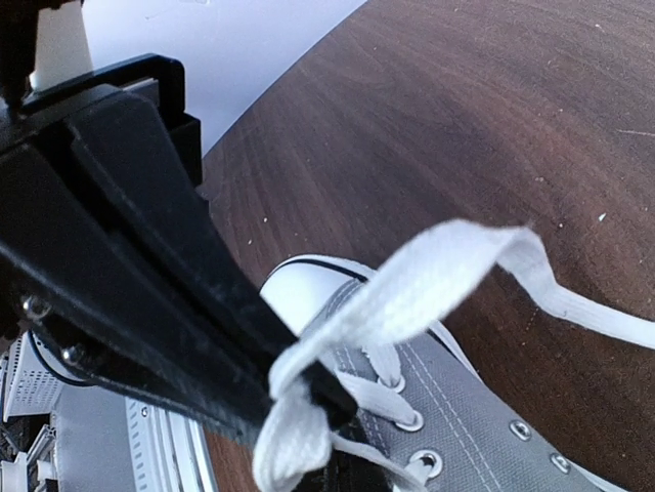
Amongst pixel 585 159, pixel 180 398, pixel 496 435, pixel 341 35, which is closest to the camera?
pixel 180 398

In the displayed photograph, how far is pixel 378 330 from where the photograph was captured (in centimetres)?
4.8

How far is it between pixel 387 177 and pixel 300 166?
9.0cm

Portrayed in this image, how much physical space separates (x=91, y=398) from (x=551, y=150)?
1.867 ft

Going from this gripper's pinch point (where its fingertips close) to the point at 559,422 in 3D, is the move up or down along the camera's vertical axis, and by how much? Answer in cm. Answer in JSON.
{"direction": "down", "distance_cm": 1.9}

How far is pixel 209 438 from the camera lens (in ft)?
0.722

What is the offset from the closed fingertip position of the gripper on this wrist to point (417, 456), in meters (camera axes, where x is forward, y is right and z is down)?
(-0.012, 0.021, 0.003)

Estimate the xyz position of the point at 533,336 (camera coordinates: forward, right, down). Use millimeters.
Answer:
(131, 88, 40)

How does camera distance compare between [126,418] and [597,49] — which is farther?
[126,418]

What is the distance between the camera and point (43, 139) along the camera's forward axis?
0.049 meters

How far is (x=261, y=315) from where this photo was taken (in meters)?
0.054

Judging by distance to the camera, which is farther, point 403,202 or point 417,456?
point 403,202

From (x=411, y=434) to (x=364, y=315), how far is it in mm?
61

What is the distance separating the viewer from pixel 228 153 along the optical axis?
0.380 metres

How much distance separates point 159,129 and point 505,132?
0.183 metres

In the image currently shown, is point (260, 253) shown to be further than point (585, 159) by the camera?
Yes

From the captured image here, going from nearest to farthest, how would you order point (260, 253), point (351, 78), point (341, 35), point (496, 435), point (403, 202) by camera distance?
point (496, 435)
point (403, 202)
point (260, 253)
point (351, 78)
point (341, 35)

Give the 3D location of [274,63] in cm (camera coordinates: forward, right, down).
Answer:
(40.1, -7.4, -23.1)

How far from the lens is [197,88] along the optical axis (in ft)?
1.333

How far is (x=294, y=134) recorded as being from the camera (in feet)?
1.010

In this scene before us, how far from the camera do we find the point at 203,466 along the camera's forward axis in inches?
8.33

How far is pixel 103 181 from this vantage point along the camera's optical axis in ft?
0.163

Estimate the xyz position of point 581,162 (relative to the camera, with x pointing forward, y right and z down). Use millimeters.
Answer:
(143, 128, -42)

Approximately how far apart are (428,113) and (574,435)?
206 millimetres

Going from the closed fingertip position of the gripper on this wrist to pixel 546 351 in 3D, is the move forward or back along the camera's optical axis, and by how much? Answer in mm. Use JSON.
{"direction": "forward", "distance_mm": 33}

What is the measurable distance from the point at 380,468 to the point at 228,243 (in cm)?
26.2

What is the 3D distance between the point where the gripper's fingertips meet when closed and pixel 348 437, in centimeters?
1.7
